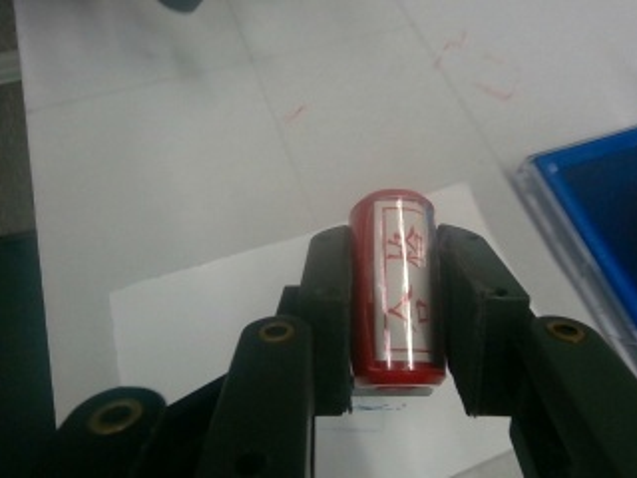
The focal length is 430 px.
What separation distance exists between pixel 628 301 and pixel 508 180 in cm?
7.1

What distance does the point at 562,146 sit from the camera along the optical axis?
182 millimetres

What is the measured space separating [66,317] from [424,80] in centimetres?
19.2

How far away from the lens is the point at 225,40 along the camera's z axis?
230 millimetres

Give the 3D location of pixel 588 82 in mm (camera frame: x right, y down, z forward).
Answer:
(145, -84, 219)

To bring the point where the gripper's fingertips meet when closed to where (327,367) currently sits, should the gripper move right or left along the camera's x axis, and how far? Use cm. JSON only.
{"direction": "left", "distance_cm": 1.7}

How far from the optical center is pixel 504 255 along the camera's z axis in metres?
0.177

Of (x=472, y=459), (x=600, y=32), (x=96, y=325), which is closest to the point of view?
(x=472, y=459)

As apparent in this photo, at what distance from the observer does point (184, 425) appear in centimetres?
6.6

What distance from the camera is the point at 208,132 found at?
205mm

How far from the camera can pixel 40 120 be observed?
8.14 inches

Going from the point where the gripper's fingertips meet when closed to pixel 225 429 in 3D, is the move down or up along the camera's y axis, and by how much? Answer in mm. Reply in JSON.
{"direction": "down", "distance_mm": 16}

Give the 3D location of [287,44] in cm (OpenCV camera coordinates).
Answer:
(-1.6, -10.2, 22.9)

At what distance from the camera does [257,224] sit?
7.28 inches

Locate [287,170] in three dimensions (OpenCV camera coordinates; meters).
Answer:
(-0.013, -0.031, 0.196)

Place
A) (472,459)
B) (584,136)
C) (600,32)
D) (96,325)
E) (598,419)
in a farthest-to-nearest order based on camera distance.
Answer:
(600,32), (584,136), (96,325), (472,459), (598,419)

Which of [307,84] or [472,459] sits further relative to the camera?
[307,84]

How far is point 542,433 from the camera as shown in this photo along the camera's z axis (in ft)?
0.203

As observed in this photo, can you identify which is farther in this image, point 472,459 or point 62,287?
point 62,287

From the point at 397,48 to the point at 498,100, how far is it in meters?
0.060

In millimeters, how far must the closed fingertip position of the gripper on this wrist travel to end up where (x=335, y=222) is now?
76

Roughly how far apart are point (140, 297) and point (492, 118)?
17.9 cm

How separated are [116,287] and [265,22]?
15.7 cm

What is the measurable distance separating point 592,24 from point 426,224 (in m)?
0.231

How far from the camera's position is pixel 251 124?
207mm

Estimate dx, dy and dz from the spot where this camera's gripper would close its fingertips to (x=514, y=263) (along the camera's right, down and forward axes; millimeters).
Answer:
(64, 4, 64)
